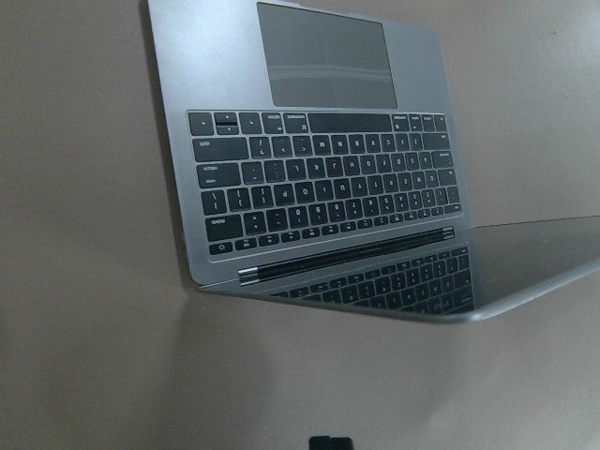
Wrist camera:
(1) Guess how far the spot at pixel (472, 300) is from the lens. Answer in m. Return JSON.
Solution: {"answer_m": 0.132}
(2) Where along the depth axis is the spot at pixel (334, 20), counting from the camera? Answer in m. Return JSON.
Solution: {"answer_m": 0.384}
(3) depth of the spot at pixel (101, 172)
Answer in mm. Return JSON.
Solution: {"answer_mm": 274}
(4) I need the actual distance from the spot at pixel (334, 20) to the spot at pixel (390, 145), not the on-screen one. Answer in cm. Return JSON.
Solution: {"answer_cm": 12.1}
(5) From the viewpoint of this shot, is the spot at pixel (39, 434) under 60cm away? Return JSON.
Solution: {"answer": true}
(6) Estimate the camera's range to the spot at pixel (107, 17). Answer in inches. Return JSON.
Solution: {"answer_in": 11.3}
